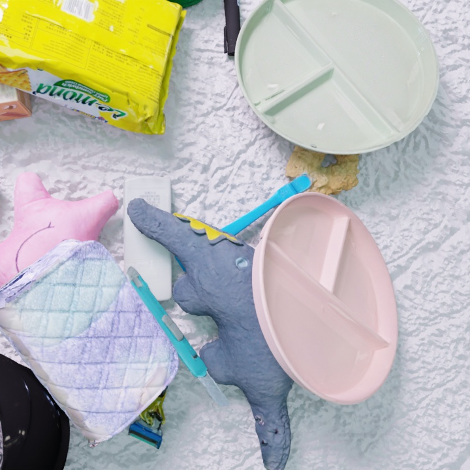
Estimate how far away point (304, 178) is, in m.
0.683
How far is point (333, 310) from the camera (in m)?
0.636
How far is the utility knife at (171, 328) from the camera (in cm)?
67.9
